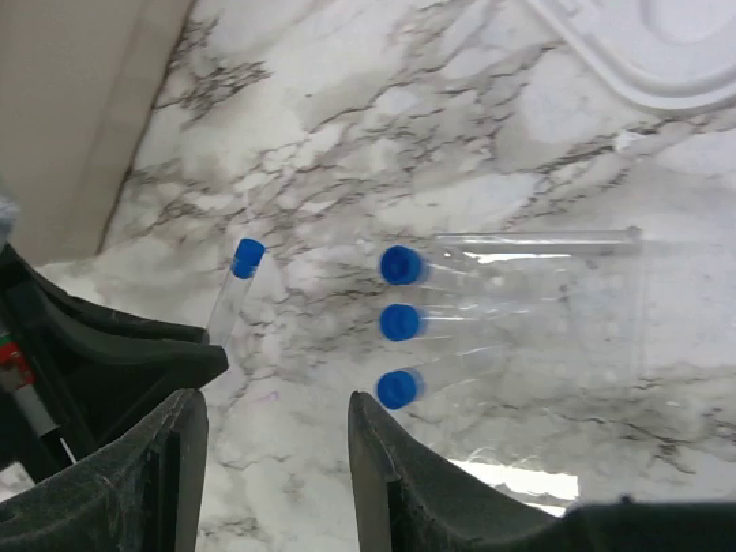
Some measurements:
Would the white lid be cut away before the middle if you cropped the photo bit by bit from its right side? yes
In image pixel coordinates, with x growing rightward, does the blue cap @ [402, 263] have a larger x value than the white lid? no
